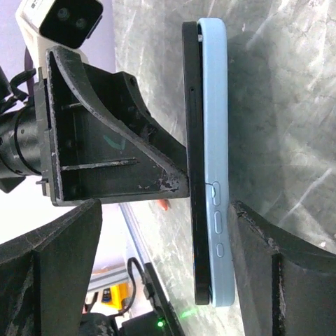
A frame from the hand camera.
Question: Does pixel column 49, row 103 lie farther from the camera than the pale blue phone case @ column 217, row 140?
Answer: yes

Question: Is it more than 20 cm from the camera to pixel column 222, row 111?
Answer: no

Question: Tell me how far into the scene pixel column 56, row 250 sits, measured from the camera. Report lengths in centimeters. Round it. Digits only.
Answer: 9

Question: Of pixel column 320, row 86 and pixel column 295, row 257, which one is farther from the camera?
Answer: pixel column 320, row 86

